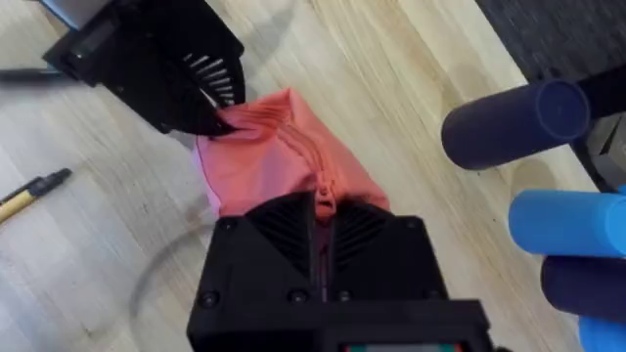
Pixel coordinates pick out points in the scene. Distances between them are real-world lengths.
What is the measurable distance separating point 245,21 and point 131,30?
0.650 feet

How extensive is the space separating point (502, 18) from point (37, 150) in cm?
162.7

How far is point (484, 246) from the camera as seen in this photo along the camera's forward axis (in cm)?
39.5

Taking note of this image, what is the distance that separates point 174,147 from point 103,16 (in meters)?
0.17

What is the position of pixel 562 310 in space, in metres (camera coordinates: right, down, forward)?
(0.274, 0.156, 0.399)

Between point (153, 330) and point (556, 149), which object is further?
point (556, 149)

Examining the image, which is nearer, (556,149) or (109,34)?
(109,34)

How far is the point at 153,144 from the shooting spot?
0.34m

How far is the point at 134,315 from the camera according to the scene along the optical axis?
32.2 centimetres

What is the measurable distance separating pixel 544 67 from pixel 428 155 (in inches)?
55.44

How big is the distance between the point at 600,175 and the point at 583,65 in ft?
1.56

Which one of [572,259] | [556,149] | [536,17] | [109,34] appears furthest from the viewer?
[536,17]

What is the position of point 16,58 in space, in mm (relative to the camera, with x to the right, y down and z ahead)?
(-273, -103, 324)

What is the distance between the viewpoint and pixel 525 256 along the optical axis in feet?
1.32

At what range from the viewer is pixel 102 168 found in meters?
0.33

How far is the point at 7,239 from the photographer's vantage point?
30.9 centimetres

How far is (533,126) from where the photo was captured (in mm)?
292

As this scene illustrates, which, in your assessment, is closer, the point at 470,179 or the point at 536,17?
the point at 470,179

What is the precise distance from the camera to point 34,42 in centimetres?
32.9

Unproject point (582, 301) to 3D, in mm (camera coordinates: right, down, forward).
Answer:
(269, 132, 362)

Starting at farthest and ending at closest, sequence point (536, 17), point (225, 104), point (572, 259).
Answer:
1. point (536, 17)
2. point (572, 259)
3. point (225, 104)

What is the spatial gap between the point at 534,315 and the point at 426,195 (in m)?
0.18

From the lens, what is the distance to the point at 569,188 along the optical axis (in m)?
0.42
